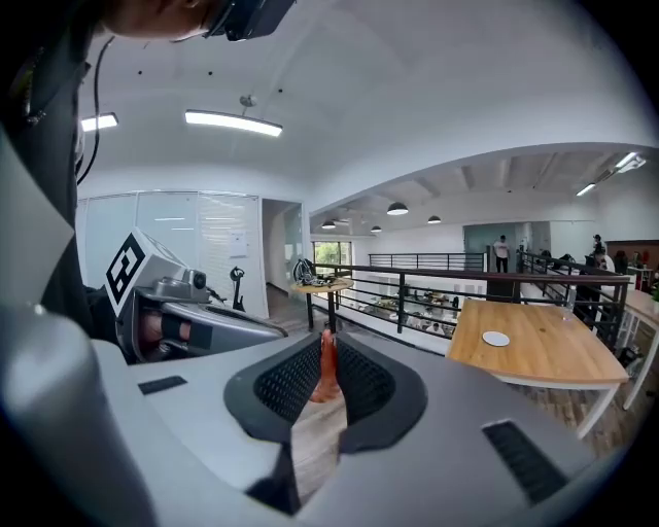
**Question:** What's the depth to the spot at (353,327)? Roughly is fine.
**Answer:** 2.3 m

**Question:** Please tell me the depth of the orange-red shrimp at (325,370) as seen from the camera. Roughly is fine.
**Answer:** 0.1 m

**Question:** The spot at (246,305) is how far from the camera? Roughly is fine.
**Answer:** 2.5 m

